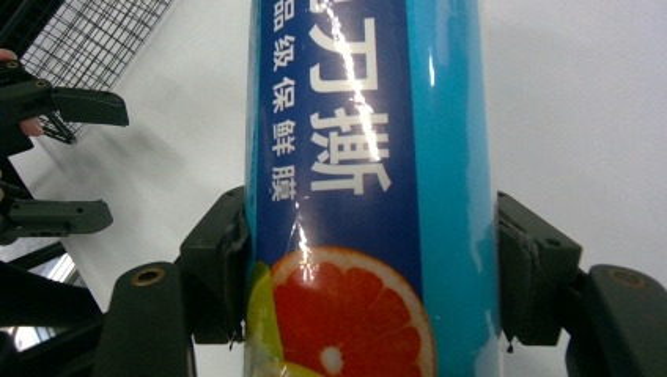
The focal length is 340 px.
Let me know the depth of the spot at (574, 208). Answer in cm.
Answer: 15.5
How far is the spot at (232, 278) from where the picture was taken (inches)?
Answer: 2.7
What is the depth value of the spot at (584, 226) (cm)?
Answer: 15.2
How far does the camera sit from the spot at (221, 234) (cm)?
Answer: 6.8
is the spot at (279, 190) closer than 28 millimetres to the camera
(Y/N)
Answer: N
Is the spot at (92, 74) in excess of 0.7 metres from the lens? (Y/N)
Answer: N
